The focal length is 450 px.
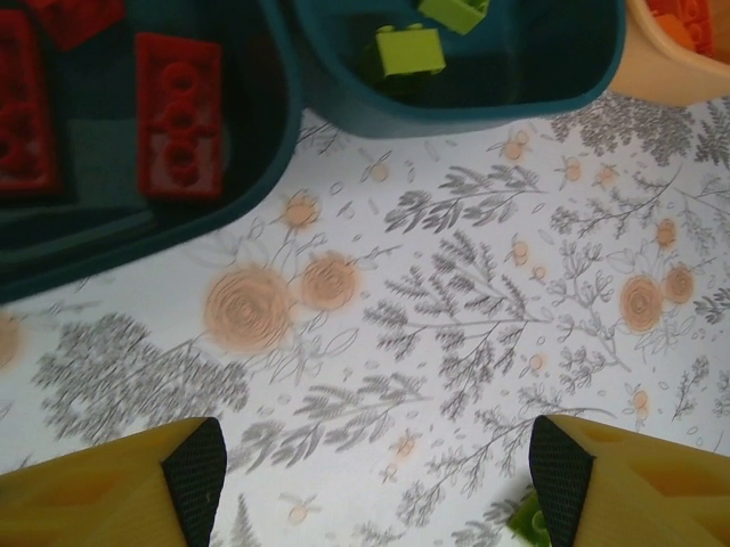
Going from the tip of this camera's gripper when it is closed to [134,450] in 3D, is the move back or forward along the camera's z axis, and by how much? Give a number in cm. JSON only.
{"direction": "back", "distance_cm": 1.9}

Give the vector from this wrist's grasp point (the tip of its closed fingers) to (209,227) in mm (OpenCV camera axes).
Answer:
(-54, -50, 51)

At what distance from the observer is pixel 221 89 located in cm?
19.5

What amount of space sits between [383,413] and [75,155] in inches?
7.37

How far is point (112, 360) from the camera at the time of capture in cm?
19.1

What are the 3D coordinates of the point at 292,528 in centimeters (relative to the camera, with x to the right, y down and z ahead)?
(-3.8, 12.5, 21.7)

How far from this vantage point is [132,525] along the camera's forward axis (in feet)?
0.200

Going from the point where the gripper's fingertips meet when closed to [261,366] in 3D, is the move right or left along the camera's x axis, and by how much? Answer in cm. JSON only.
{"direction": "left", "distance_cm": 5.3}

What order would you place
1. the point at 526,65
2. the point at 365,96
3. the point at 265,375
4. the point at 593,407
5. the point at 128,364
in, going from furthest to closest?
the point at 593,407 → the point at 526,65 → the point at 265,375 → the point at 128,364 → the point at 365,96

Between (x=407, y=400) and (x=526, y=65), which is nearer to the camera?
(x=407, y=400)

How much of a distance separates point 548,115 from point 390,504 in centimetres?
20.9

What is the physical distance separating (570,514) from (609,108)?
0.297m

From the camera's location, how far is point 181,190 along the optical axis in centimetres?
17.9

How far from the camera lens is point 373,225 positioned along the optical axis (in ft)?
0.772

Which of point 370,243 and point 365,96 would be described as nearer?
point 365,96

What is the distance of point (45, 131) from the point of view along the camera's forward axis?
6.53 inches

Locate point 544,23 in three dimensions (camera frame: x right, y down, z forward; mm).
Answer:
(99, -142, 248)

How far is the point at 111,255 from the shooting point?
0.439 feet

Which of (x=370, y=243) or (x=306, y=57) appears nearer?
(x=306, y=57)

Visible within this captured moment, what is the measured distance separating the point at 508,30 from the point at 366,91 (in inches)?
5.94

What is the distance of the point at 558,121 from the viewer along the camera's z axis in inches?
11.07

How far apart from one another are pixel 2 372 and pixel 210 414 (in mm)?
83

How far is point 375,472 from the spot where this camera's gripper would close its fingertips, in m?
0.156

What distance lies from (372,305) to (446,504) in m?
0.120

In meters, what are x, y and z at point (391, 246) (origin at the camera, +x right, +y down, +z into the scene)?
(0.012, -0.015, 0.239)

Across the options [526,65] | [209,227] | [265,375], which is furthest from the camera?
[526,65]

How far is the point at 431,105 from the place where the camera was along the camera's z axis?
0.804ft
